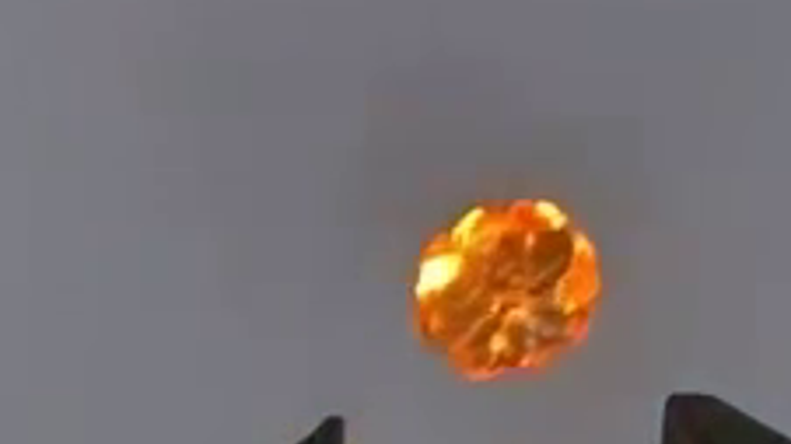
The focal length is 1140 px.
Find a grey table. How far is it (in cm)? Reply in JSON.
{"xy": [120, 29], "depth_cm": 14.1}
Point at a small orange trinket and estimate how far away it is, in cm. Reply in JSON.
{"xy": [509, 288], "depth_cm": 15.0}
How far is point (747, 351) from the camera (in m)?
0.156
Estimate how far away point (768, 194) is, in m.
0.148
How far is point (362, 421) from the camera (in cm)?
16.0
